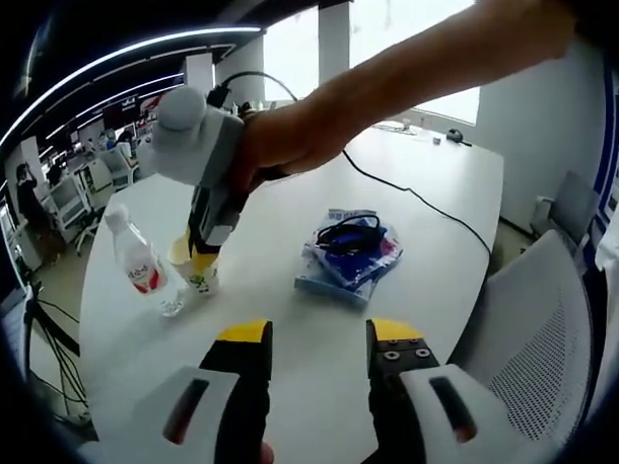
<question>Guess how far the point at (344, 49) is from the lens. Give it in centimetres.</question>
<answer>Approx. 218.9 cm.</answer>
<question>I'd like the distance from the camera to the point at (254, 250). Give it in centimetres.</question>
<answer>Approx. 37.6 cm.</answer>
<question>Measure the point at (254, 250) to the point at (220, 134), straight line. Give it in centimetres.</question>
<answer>Approx. 25.6 cm.</answer>
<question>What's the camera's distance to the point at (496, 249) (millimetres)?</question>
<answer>Approx. 1395 mm.</answer>
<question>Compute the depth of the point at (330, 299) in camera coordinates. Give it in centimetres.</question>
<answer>Approx. 28.6 cm.</answer>
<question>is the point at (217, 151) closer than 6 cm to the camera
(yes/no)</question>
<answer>No.</answer>
